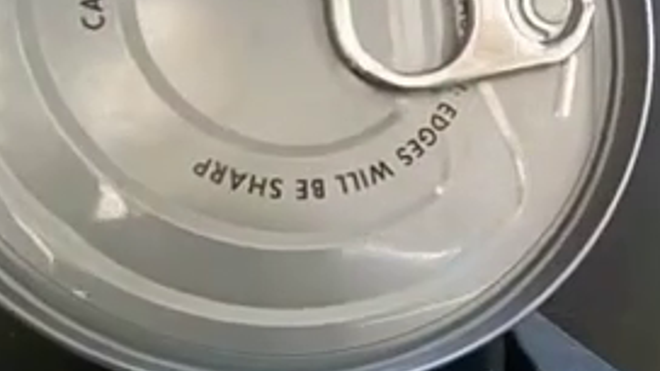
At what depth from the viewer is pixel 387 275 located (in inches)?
3.21

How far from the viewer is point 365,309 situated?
0.266ft

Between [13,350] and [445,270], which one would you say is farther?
[13,350]

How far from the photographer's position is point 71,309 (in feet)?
0.246

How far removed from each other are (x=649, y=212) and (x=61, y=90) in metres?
0.094

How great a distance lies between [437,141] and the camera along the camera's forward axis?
83mm

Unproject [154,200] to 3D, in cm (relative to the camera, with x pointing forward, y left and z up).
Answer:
(7.8, 1.6, -0.2)

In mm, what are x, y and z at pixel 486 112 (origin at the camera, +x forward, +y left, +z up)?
(84, -17, 8)

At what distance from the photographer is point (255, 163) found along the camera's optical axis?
3.14 inches

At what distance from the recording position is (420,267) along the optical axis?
8.2 cm

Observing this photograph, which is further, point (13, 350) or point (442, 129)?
point (13, 350)

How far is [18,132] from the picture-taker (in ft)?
0.249

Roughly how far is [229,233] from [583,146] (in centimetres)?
4.0

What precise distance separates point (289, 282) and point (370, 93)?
2.1 cm

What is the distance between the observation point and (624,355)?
0.121 metres

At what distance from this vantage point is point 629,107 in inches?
3.44

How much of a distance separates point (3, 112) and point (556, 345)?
0.062 meters

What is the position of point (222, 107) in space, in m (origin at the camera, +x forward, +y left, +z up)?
(0.080, 0.010, 0.007)

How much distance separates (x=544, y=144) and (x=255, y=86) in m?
0.032
